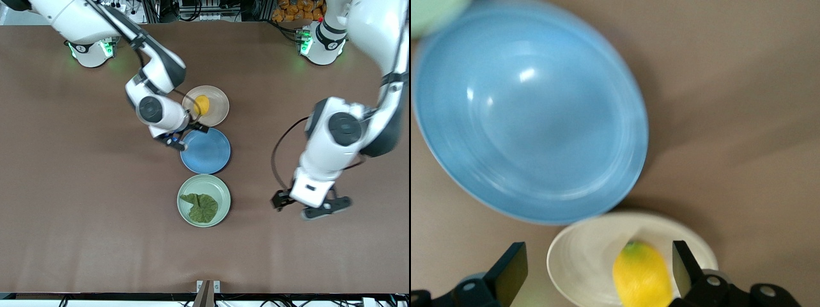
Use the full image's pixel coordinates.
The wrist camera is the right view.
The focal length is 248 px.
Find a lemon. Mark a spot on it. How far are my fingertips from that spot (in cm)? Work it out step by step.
Where the fingertips would meet: at (600, 244), depth: about 16.4 cm
Lemon: at (642, 275), depth: about 26.9 cm
Forward = object depth - fingertip depth = 26.9 - 16.4 = 10.5 cm
Right of the fingertips: about 3.9 cm
Down from the fingertips: about 7.3 cm
Distance = sqrt(forward^2 + right^2 + down^2) = sqrt(10.5^2 + 3.9^2 + 7.3^2) = 13.4 cm
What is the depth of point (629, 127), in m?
0.21
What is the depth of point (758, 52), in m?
0.19
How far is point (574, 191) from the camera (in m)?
0.26
